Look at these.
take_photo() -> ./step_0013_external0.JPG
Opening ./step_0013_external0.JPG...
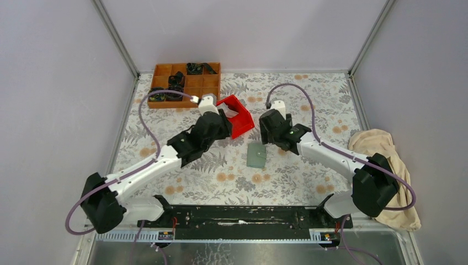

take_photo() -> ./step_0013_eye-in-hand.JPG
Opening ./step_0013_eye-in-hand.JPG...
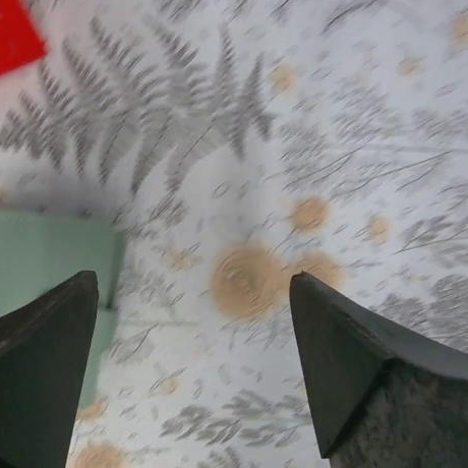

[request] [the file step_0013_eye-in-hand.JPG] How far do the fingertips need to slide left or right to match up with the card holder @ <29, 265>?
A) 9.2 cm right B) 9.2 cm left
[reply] B) 9.2 cm left
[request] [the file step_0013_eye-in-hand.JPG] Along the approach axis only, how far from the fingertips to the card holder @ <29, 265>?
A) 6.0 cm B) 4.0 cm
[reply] A) 6.0 cm
